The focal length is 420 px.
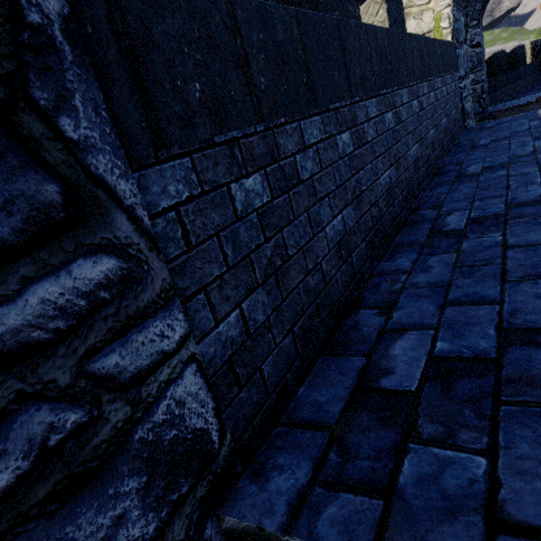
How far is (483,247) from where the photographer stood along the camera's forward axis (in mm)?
2966

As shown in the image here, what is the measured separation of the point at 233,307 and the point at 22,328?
852 mm

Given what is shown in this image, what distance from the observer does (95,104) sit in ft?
3.69

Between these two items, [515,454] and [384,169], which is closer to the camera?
[515,454]

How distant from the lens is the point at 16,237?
2.89 ft

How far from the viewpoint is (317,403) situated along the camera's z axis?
1.79 m

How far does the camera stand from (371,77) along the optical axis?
354 cm

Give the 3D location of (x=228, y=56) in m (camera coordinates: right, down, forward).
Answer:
(-0.18, -0.87, 1.75)

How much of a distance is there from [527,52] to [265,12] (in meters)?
26.4

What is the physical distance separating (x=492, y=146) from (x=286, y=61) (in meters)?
5.40

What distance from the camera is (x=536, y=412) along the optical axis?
57.5 inches

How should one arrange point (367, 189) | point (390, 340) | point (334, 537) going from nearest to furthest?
point (334, 537) < point (390, 340) < point (367, 189)

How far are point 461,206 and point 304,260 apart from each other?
244 centimetres

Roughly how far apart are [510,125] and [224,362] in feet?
27.8

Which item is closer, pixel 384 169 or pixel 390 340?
pixel 390 340

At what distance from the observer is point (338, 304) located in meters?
2.57

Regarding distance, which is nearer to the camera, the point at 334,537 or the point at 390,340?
the point at 334,537

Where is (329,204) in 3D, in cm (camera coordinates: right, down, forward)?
(34, -39, 257)

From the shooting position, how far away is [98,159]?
1094 mm

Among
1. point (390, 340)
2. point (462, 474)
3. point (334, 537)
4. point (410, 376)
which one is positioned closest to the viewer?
point (334, 537)

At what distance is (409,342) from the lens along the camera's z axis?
209 cm

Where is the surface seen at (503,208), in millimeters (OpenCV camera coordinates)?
(1912, -495, 3656)

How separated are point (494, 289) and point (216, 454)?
177 centimetres
